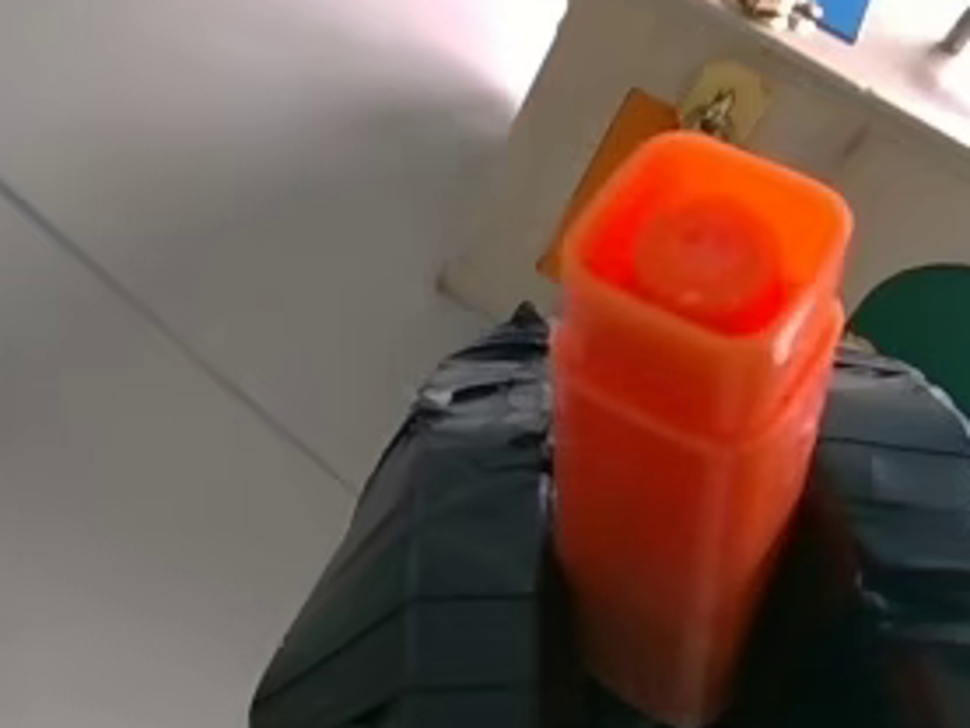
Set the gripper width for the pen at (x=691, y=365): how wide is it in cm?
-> 1.3 cm
